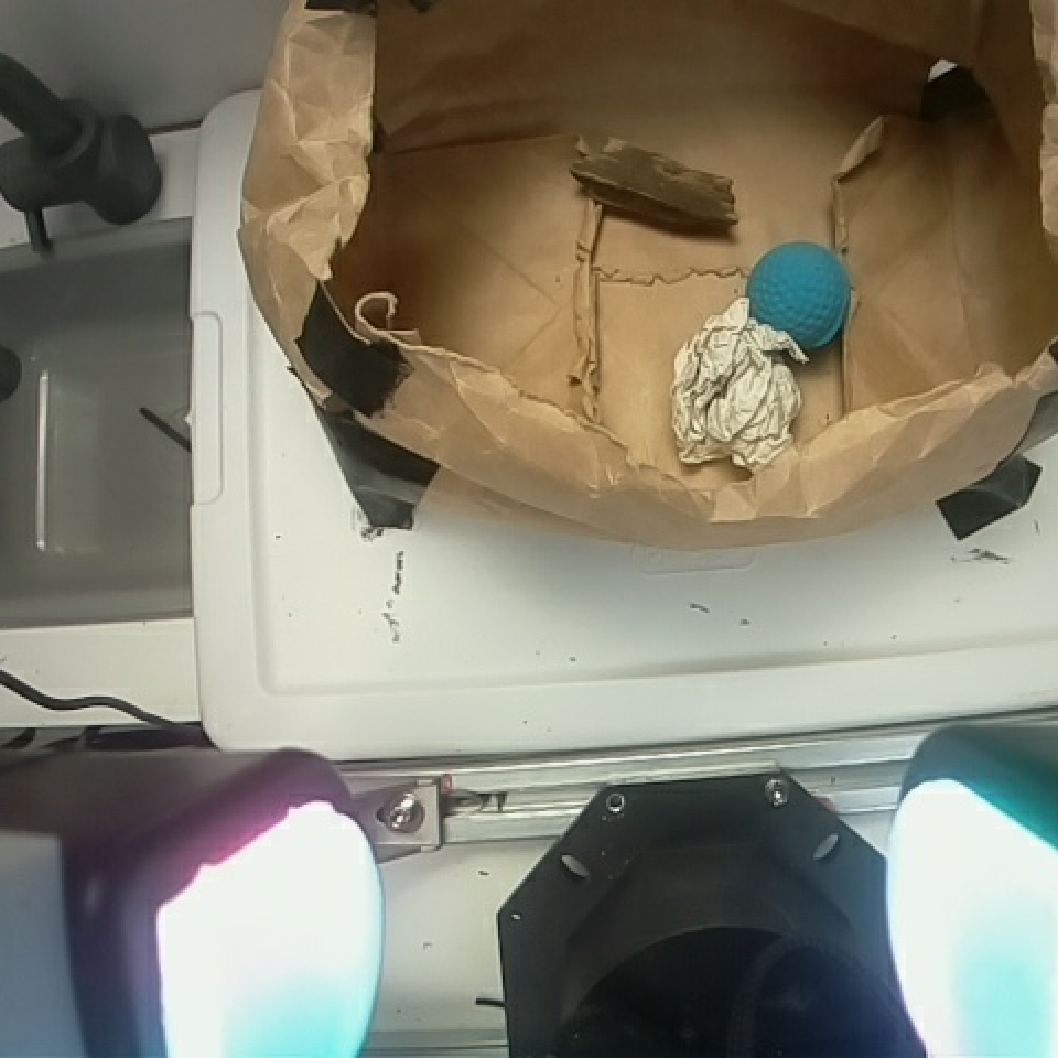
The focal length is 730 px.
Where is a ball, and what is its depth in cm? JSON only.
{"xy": [799, 296], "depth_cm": 26.1}
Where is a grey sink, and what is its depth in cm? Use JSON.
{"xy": [58, 430], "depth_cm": 31.7}
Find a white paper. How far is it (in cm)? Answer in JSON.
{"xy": [732, 384], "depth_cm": 26.3}
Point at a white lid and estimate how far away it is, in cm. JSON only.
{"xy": [664, 631], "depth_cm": 28.4}
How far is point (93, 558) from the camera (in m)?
0.306
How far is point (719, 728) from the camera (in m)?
0.279
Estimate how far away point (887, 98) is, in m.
0.293
